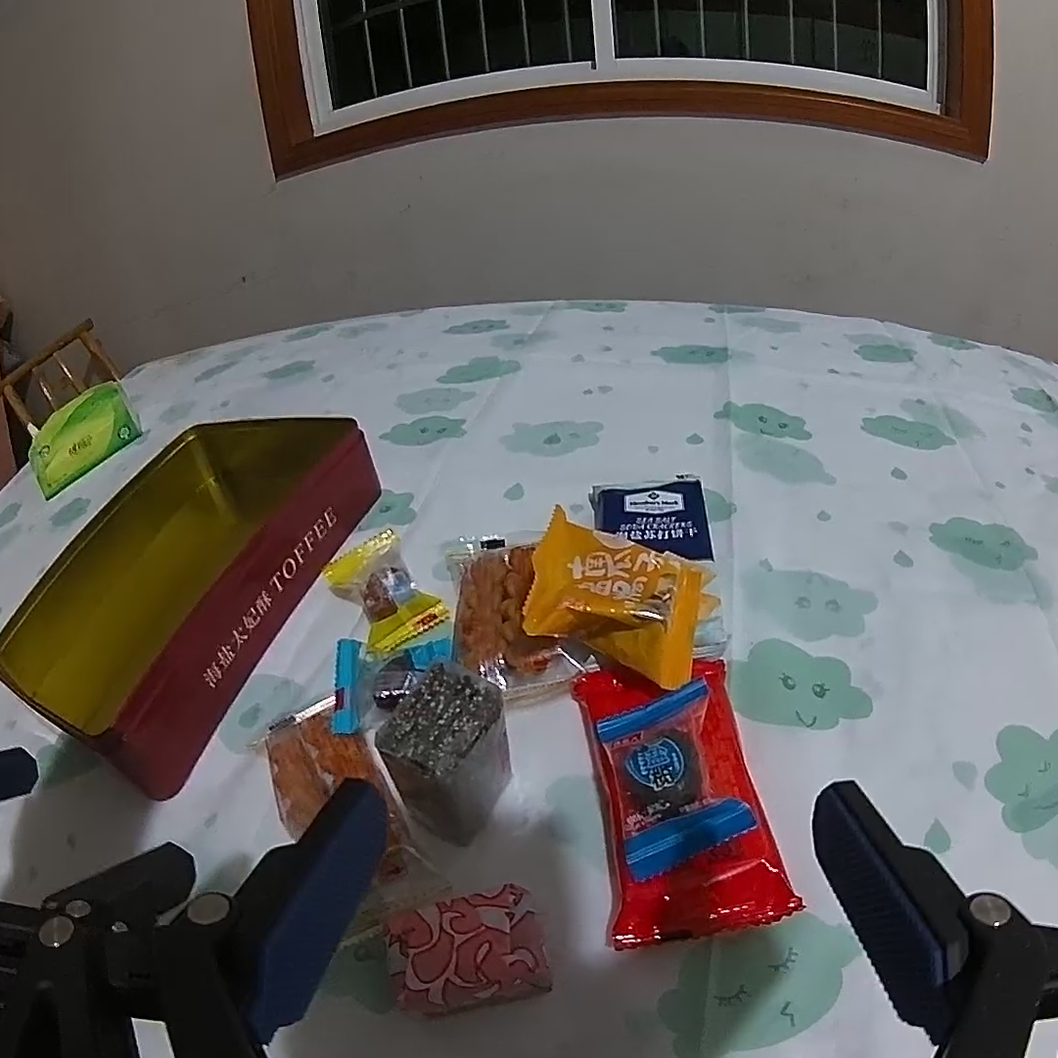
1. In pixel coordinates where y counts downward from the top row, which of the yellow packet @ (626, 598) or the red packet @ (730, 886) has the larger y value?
The red packet
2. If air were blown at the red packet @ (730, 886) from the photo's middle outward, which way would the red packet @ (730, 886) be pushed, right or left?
Right
